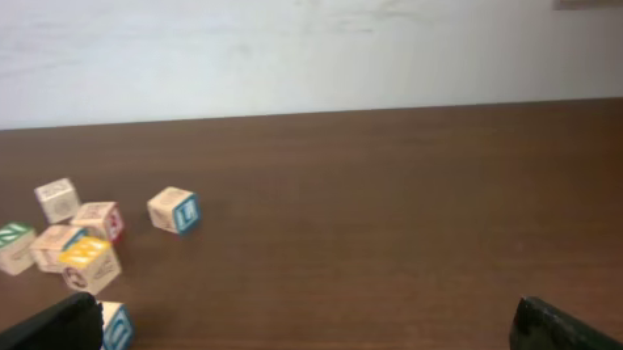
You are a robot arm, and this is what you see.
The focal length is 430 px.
**Question:** Camera distance of the white wall @ column 281, row 5? Round it.
**Answer:** 0.55 metres.

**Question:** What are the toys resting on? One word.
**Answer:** Table

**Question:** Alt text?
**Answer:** Several small wooden letter blocks sit scattered on the left side of a dark brown surface.

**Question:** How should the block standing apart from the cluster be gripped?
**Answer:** Close the gripper gently on two opposite faces of the block, then lift straight up.

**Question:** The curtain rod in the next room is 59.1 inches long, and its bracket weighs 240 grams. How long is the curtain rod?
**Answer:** The curtain rod is 59.1 inches long.

